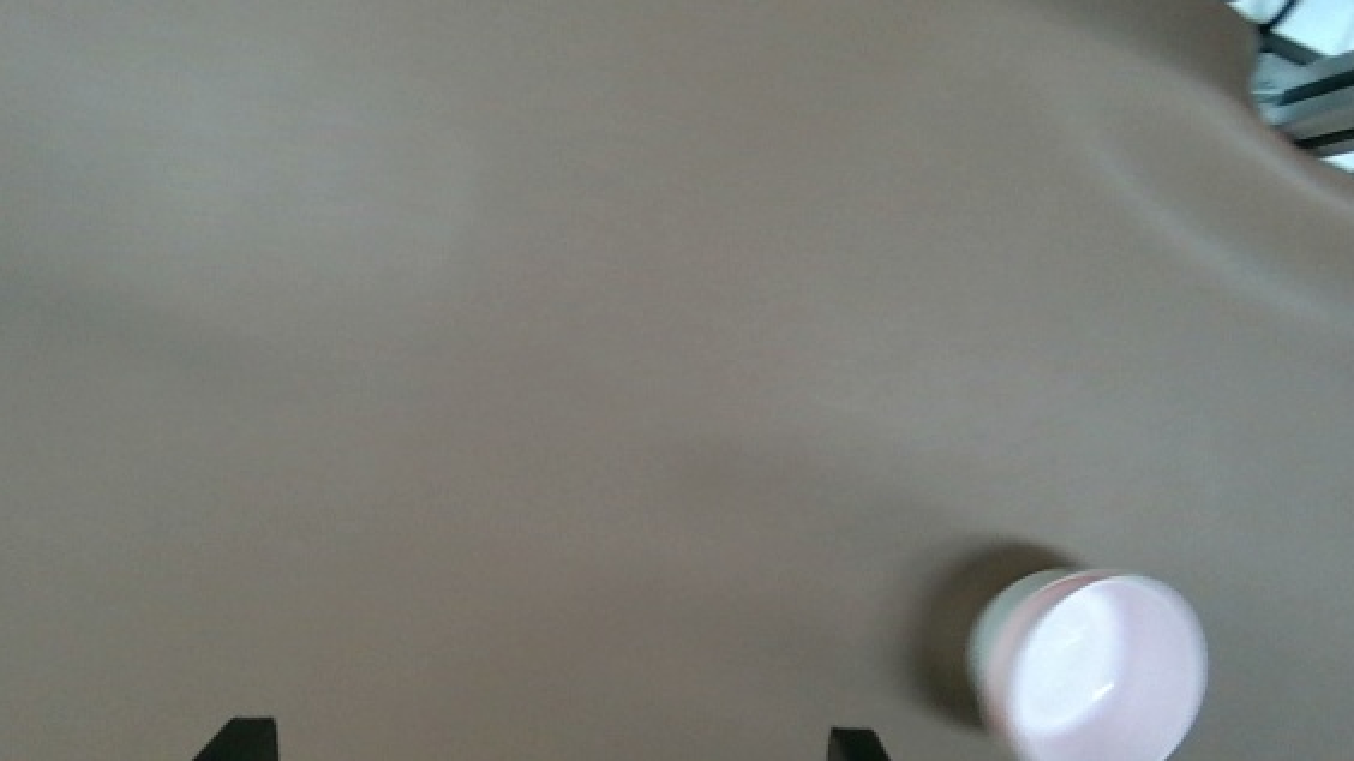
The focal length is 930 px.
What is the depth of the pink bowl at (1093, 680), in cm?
51.8
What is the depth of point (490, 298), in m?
0.517
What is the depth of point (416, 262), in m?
0.514
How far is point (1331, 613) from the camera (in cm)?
54.9
